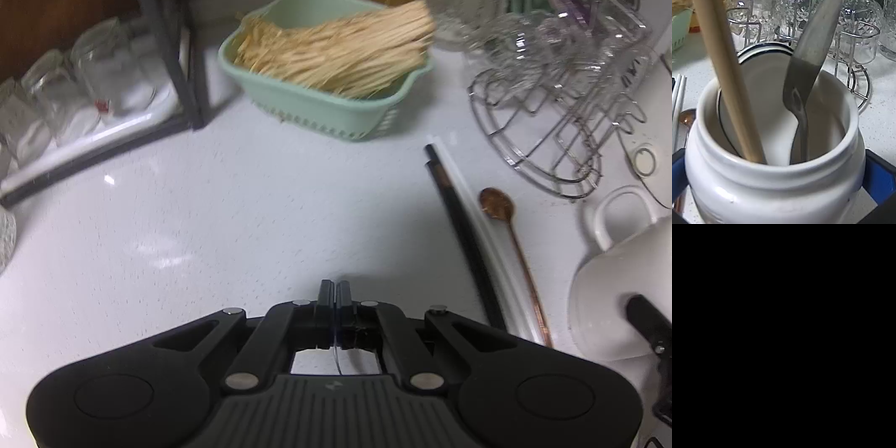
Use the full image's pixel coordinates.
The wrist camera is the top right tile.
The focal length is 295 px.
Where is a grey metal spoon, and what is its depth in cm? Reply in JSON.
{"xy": [813, 60], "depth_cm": 9.5}
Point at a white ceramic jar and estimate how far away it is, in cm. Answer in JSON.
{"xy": [773, 187], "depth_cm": 8.5}
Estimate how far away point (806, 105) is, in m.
0.110
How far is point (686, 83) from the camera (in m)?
0.324
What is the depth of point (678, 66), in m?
0.350
